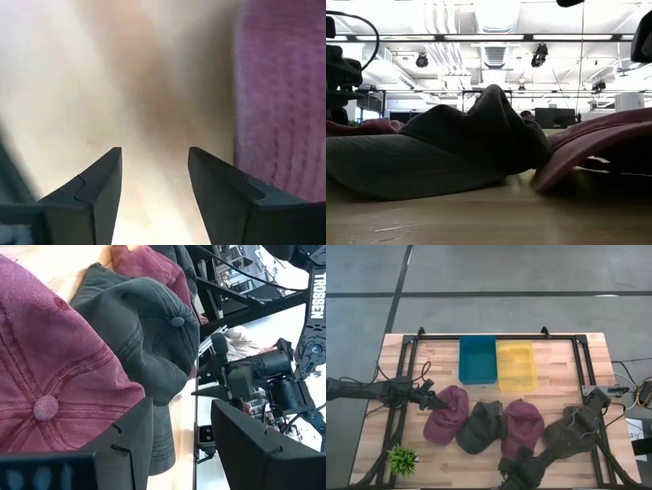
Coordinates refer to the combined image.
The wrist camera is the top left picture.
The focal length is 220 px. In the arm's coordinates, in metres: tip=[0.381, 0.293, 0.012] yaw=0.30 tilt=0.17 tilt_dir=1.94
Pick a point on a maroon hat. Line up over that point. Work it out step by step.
Maroon hat: at (290, 88)
Spot straight below the gripper: (158, 150)
Gap right in the image ≈ 0.058 m
Gap up in the image ≈ 0.036 m
Image right, in the arm's axes = (cos(yaw), sin(yaw)) = (cos(0.30), sin(0.30)) = (0.955, 0.296)
Image up, in the arm's axes = (-sin(yaw), cos(yaw)) = (-0.296, 0.955)
Move = gap right × image right + gap up × image up = 0.058 × (0.955, 0.296) + 0.036 × (-0.296, 0.955) = (0.045, 0.052) m
Goal = tip + move = (0.381, 0.293) + (0.045, 0.052) = (0.426, 0.345) m
Distance to move = √(0.045² + 0.052²) = 0.069 m
Lined up before moving (within 0.02 m)? 0.069 ≥ 0.02, so no
